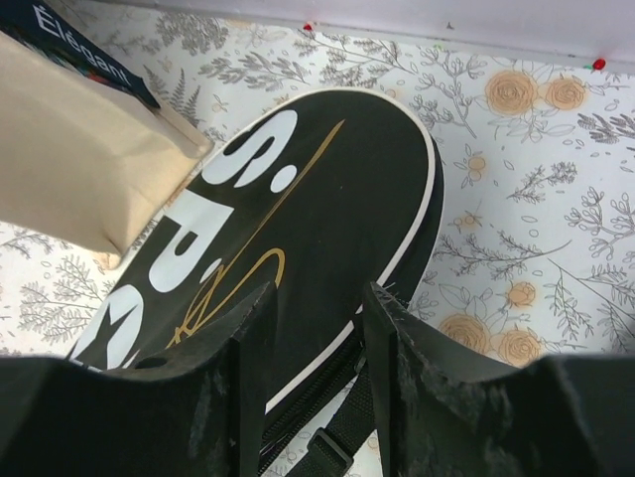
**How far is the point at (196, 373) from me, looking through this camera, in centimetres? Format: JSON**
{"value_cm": 6.5}

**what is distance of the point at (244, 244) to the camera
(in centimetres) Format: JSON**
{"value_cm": 23.1}

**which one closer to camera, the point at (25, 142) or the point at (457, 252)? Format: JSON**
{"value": "point at (25, 142)"}

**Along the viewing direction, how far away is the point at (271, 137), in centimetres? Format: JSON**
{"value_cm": 27.9}

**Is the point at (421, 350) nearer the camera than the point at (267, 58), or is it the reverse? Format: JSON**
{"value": "point at (421, 350)"}

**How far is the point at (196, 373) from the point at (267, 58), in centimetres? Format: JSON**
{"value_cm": 35.4}

